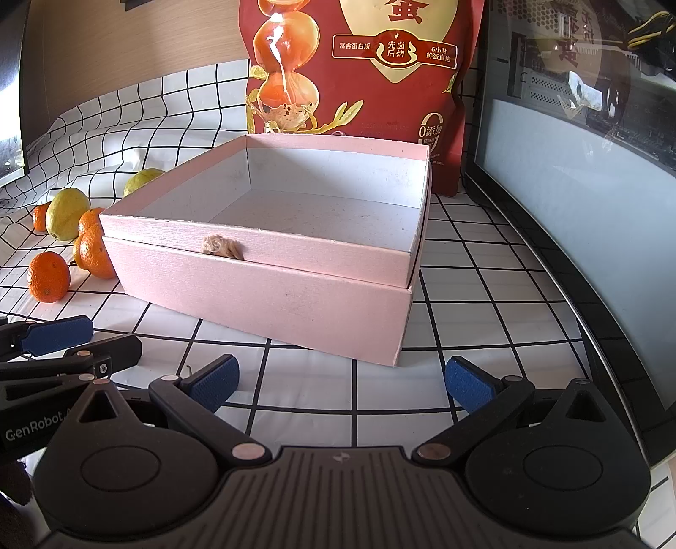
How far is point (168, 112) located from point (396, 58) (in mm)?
338

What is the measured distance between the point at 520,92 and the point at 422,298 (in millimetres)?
285

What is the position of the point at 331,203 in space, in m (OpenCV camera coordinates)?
(-0.010, -0.081, 0.296)

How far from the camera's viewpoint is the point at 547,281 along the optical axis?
21.5 centimetres

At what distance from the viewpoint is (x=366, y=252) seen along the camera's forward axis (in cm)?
12.3

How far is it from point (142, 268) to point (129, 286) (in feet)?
0.11

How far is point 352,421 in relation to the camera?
13.4 cm

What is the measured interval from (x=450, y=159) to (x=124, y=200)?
299 millimetres

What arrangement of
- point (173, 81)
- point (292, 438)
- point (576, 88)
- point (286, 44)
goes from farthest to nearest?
point (173, 81)
point (286, 44)
point (576, 88)
point (292, 438)

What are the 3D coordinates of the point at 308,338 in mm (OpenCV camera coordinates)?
(-18, 27, 163)

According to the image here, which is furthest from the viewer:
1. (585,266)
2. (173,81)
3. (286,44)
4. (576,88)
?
(173,81)

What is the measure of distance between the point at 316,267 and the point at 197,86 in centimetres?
39.0

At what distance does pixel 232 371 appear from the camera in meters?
0.12

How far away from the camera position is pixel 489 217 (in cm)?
29.5

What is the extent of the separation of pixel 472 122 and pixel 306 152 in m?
0.19

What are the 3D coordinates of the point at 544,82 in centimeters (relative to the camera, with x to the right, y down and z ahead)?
(21.0, -21.3, 22.5)

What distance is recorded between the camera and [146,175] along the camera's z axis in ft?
0.84

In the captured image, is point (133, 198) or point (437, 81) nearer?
point (133, 198)

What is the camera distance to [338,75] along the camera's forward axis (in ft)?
0.81

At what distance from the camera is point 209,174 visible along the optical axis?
0.848 feet

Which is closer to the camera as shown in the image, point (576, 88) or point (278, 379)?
point (278, 379)

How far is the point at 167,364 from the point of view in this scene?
0.508ft

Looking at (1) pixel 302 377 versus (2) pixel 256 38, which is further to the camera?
(2) pixel 256 38
